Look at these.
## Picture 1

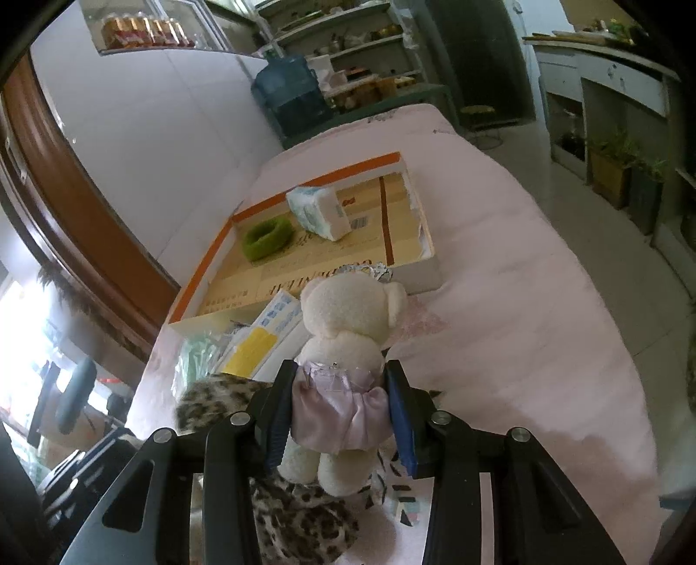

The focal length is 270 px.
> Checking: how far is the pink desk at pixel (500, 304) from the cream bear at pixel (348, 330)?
0.116 m
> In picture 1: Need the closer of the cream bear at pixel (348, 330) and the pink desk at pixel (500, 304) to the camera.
The cream bear
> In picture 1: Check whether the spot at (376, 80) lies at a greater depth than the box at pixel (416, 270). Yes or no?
Yes
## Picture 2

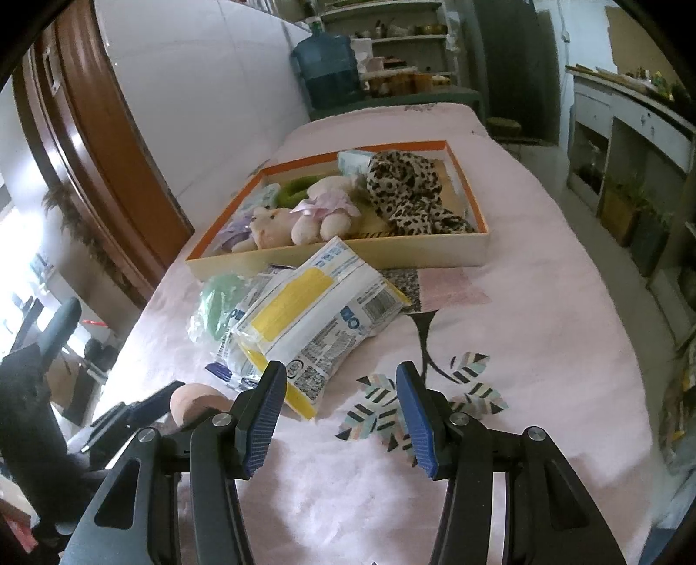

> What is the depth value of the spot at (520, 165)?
0.308 m
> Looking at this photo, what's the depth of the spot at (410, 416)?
0.091 m
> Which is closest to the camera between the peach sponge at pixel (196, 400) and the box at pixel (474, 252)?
The peach sponge
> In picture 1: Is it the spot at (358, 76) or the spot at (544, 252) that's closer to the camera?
The spot at (544, 252)
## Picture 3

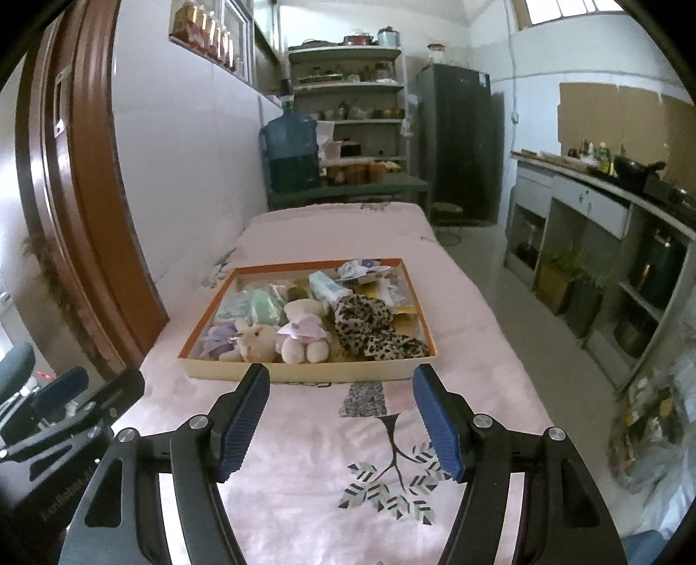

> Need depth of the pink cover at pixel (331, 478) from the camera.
0.191 m
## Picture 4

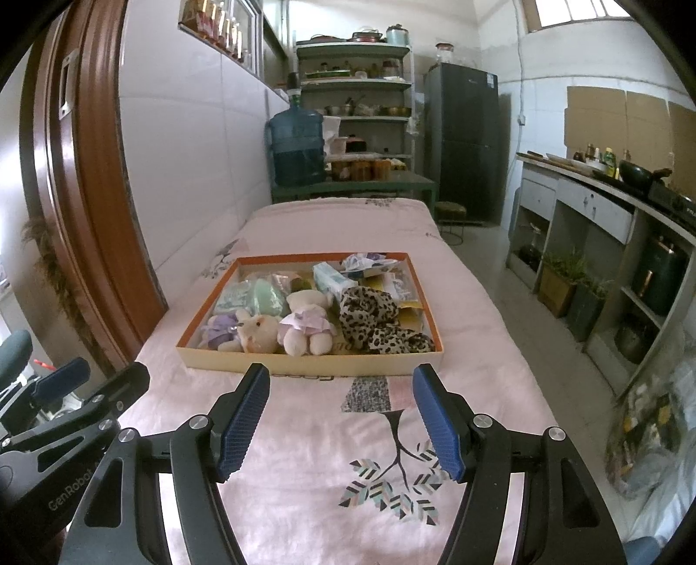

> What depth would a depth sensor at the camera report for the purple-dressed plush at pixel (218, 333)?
0.292 m
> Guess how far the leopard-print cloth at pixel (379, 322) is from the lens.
0.301 m
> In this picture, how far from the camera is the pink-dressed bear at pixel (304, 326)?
0.266 m
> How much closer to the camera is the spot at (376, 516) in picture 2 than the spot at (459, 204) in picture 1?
0.149 m
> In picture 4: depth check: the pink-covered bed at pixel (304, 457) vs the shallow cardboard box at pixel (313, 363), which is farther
The shallow cardboard box
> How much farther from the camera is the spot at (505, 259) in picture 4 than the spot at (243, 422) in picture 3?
1.581 m
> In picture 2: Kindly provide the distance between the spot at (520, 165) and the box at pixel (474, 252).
0.263 m
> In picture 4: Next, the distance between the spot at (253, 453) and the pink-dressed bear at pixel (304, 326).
0.135 m
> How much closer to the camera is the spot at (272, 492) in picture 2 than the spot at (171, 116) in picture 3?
0.241 m
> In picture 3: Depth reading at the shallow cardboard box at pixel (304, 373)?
0.271 m
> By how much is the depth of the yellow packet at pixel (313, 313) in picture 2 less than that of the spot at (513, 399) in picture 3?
0.072 m
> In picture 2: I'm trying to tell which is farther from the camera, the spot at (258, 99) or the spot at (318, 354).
The spot at (258, 99)
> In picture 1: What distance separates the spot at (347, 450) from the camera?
0.090 m
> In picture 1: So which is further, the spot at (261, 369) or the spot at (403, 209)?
The spot at (403, 209)
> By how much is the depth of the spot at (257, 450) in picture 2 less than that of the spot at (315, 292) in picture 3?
0.287 m
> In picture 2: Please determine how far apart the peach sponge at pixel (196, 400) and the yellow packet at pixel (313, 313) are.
0.094 m
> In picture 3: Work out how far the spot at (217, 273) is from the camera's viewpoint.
0.531 m
